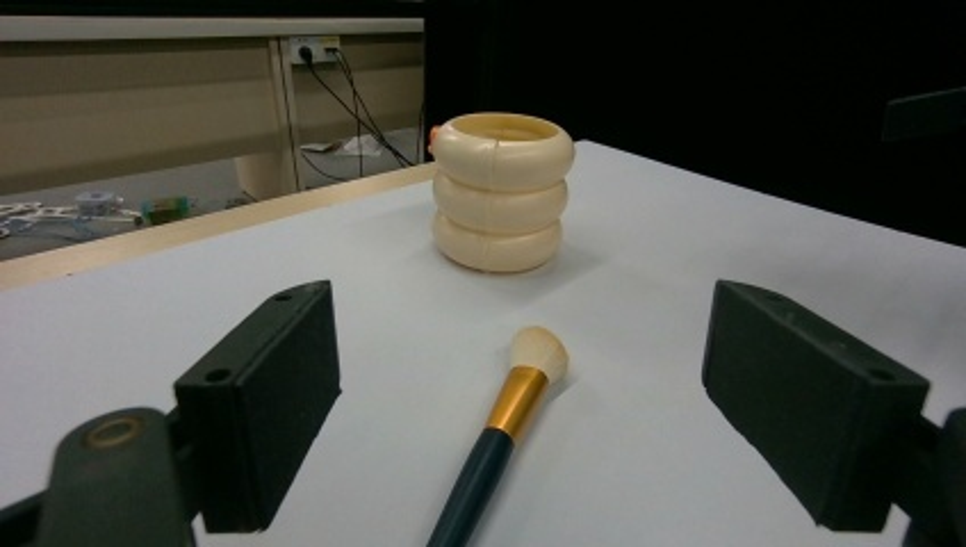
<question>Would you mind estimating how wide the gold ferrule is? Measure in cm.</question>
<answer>roughly 1.9cm</answer>
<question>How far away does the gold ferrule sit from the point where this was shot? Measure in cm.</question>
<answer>Depth: 25.1cm.</answer>
